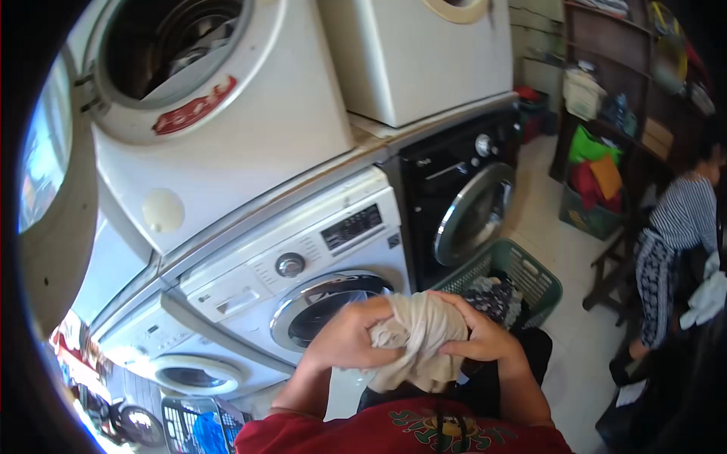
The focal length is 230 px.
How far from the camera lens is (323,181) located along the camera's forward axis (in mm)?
512

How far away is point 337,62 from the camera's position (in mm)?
455

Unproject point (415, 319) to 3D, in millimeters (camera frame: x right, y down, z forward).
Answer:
(44, 120, 251)

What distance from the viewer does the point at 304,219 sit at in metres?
0.500

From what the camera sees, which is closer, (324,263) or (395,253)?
(324,263)

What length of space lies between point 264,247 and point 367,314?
33.0cm

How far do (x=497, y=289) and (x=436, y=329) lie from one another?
90.2 centimetres

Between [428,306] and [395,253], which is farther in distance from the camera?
[395,253]

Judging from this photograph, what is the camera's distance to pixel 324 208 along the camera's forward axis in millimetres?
514

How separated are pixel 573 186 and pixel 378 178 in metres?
1.337

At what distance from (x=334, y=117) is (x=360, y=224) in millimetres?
250

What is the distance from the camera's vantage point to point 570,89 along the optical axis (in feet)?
3.307

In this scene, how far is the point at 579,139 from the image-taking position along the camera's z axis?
3.830 ft

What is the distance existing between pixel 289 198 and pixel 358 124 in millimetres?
317

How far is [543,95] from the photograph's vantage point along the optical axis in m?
1.801

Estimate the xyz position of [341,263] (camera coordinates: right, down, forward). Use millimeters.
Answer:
(-94, 120, 593)

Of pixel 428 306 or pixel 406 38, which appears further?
pixel 406 38

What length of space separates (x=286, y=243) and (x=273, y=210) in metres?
0.078

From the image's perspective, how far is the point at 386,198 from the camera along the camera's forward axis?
1.802 ft

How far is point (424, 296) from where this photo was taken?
285mm

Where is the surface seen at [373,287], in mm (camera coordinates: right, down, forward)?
(-16, 252, 810)
